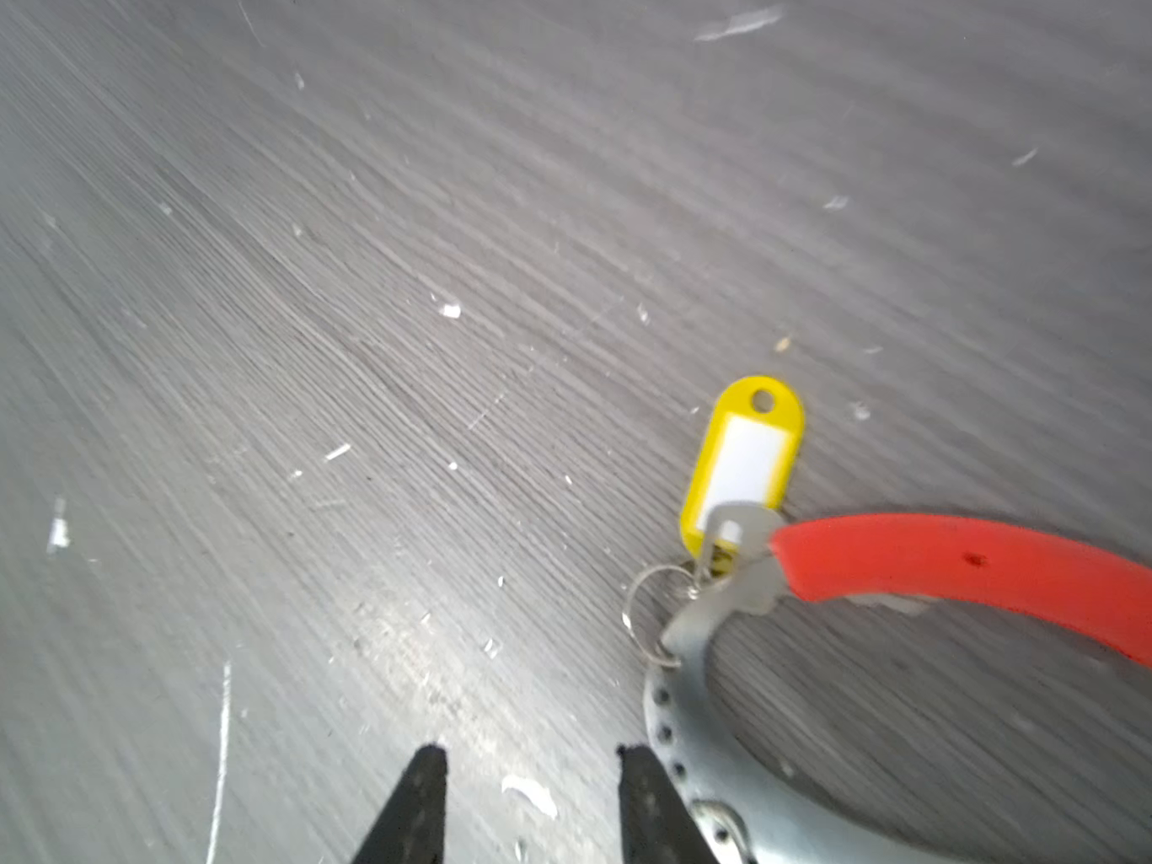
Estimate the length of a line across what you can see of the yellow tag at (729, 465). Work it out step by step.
Real span ≈ 2.3 cm
Edges: (698, 456), (786, 483)
Span in the image = √((786 − 698)² + (483 − 456)²) = 92 px
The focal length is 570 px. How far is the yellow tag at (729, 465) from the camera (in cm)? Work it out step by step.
Distance from the camera = focal length × real span ÷ span in the image = 570 × 2.3 ÷ 92 = 14.2 cm
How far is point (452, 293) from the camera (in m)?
0.18
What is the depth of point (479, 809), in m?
0.16
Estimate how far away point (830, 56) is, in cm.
15.9
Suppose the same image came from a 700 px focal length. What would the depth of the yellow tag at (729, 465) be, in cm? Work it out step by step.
Distance from the camera = focal length × real span ÷ span in the image = 700 × 2.3 ÷ 92 = 17.5 cm
